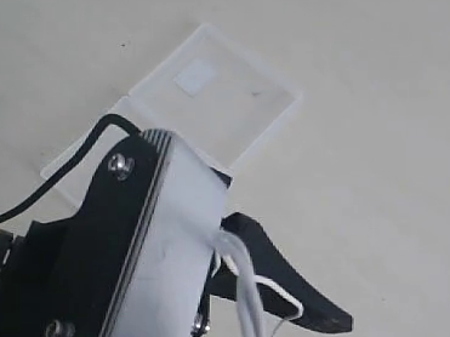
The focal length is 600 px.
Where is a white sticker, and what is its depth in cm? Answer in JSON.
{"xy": [198, 73], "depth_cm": 53.0}
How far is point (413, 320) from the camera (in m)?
0.435
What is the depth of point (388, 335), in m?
0.432
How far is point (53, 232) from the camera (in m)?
0.181
